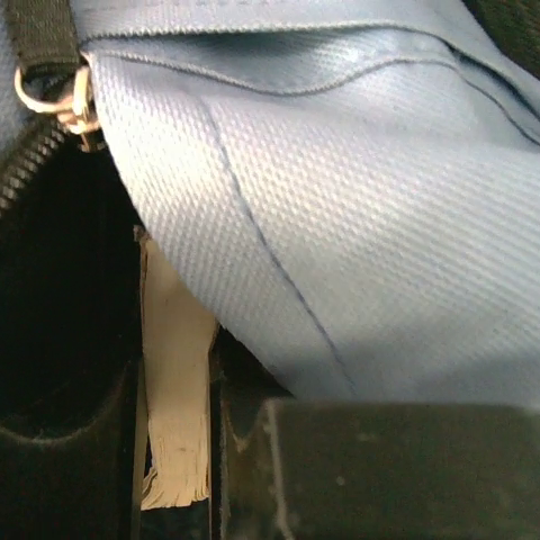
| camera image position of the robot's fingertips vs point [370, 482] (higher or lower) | higher |
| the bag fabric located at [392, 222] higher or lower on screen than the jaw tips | higher |
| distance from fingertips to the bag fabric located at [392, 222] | 8.8 centimeters |
